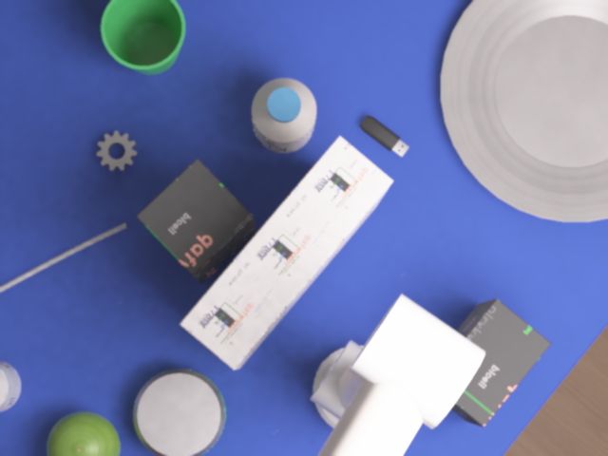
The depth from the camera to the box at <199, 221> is 1.6 m.
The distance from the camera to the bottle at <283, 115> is 1.7 m.
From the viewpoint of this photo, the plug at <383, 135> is 1.8 m away.
